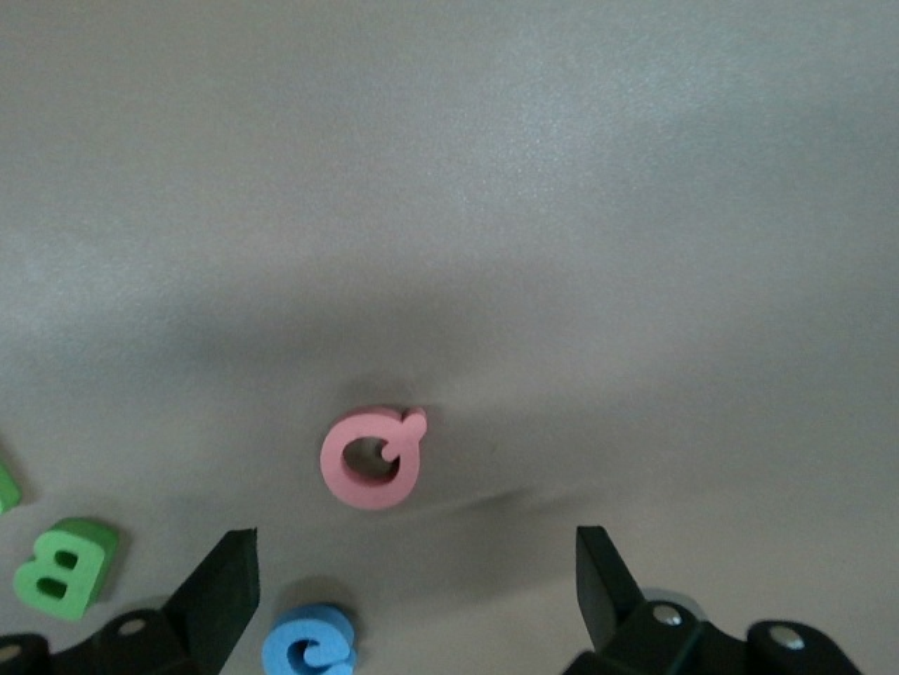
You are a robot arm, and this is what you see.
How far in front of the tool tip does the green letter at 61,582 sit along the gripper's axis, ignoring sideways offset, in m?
0.019
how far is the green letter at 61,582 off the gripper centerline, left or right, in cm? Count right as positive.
-12.3
